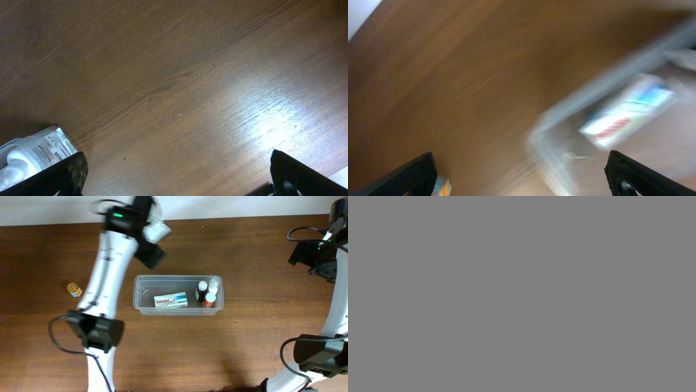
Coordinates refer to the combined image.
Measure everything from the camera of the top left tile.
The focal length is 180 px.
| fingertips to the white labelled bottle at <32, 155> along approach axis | 134 mm. |
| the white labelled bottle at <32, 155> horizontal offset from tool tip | 216 mm left. |
